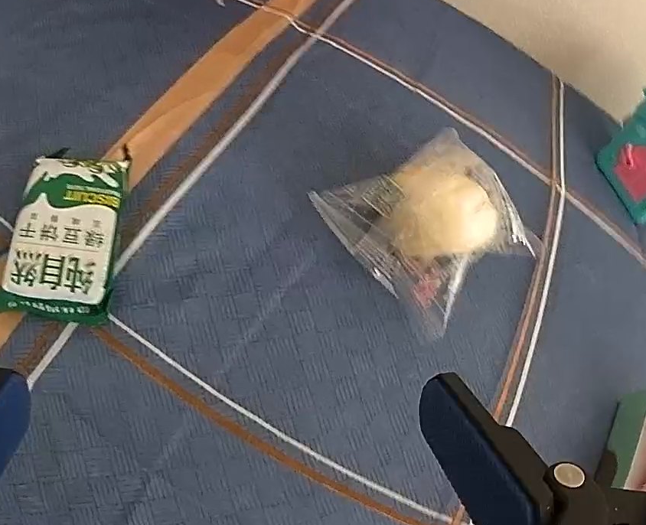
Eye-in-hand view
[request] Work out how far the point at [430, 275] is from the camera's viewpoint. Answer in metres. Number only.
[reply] 0.213
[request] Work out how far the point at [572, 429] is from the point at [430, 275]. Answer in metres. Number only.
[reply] 0.135
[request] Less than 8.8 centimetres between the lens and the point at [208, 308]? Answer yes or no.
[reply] no
